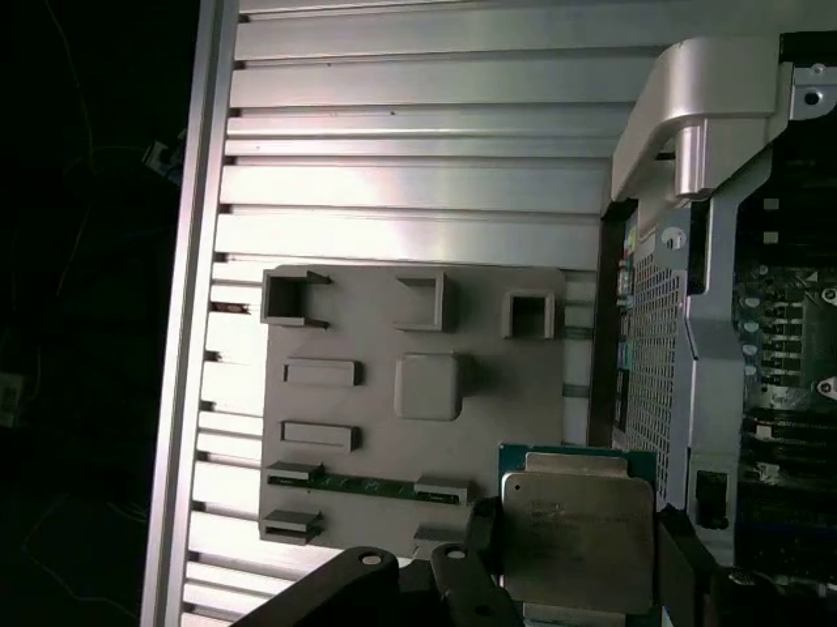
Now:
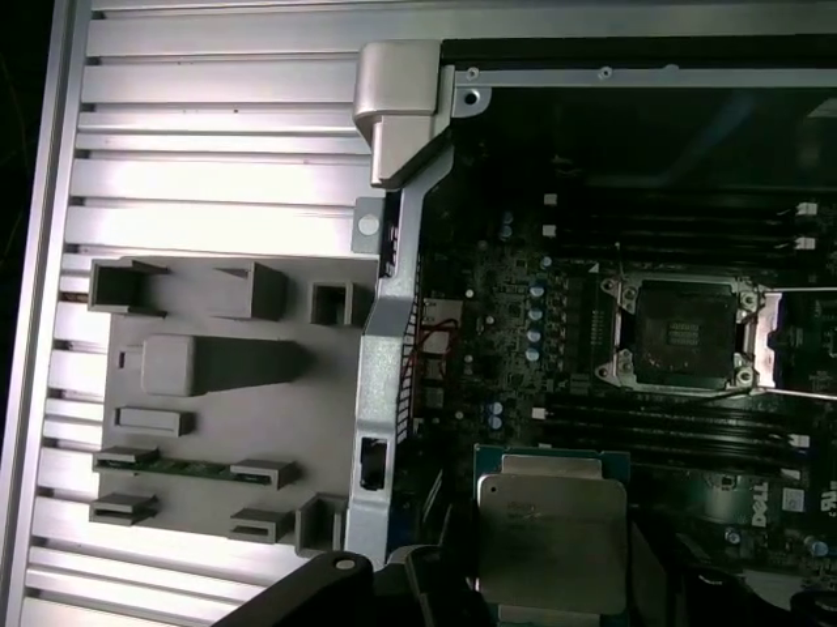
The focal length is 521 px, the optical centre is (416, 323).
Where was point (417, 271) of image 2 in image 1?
[730, 287]
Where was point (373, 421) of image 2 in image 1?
[709, 453]
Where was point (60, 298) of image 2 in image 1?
[211, 308]
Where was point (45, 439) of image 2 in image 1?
[198, 453]
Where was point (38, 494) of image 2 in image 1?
[192, 508]
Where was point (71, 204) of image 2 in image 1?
[220, 212]
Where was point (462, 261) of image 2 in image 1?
hidden
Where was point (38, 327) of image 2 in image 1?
[189, 337]
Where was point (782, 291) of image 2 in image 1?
out of view
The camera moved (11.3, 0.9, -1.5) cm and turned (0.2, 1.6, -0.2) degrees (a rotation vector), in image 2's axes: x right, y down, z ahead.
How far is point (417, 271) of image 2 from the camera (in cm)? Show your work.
In image 1: (730, 287)
Lens distortion: small
Without the rotation = (730, 287) rotated by (-0.2, -1.6, 0.2) degrees = (711, 290)
Shift in x = 711 − 417 = 294 px
Pixels from centre = 711 − 416 = 295 px
Depth = (focal length × move right − pixels from centre × move ahead) / shift = (521 × 11.3 − 295 × (-1.5)) / 294 = (5887.3 − (-442.5)) / 294 = 6329.8 / 294 = 21.5 cm
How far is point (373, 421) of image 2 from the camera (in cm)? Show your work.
In image 1: (709, 453)
Lens distortion: small
Without the rotation = (709, 453) rotated by (-0.2, -1.6, 0.2) degrees = (690, 454)
Shift in x = 690 − 373 = 317 px
Pixels from centre = 690 − 416 = 274 px
Depth = (focal length × move right − pixels from centre × move ahead) / shift = (521 × 11.3 − 274 × (-1.5)) / 317 = (5887.3 − (-411)) / 317 = 6298.3 / 317 = 19.9 cm
